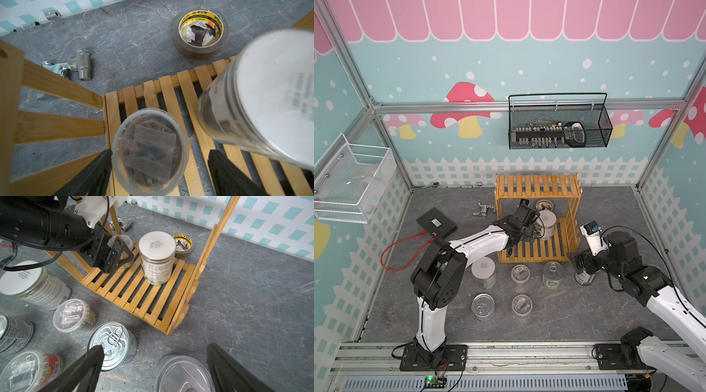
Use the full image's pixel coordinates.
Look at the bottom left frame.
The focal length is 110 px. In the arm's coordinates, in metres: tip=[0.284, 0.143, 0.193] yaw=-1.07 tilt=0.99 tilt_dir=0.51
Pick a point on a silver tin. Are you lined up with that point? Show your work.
Silver tin: at (183, 374)
Going straight down, the gripper lands at: (155, 356)
Offset right in the image: about 0.037 m
Offset up in the image: about -0.020 m
Image right, in the arm's axes = (cos(yaw), sin(yaw)) = (cos(-1.07), sin(-1.07)) = (0.480, -0.877)
Image up, in the arm's axes = (-sin(yaw), cos(yaw)) = (0.877, 0.480)
Move = offset right * image right + offset up * image up = 0.037 * (0.480, -0.877) + (-0.020) * (0.877, 0.480) = (0.000, -0.042) m
Target = tip + move = (0.284, 0.143) + (0.000, -0.042) = (0.284, 0.101) m
Length of the move = sqrt(0.000^2 + (-0.042)^2) = 0.042 m
Lined up (within 0.02 m)? 0.042 >= 0.02, so no
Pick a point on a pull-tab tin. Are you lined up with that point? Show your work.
Pull-tab tin: at (115, 340)
Going straight down, the gripper lands at: (155, 356)
Offset right in the image: about -0.072 m
Offset up in the image: about 0.022 m
Image right, in the arm's axes = (cos(yaw), sin(yaw)) = (cos(-1.07), sin(-1.07)) = (0.480, -0.877)
Image up, in the arm's axes = (-sin(yaw), cos(yaw)) = (0.877, 0.480)
Move = offset right * image right + offset up * image up = -0.072 * (0.480, -0.877) + 0.022 * (0.877, 0.480) = (-0.015, 0.074) m
Target = tip + move = (0.284, 0.143) + (-0.015, 0.074) = (0.269, 0.217) m
Length of the move = sqrt((-0.015)^2 + 0.074^2) = 0.076 m
Lined up (within 0.02 m)? 0.076 >= 0.02, so no
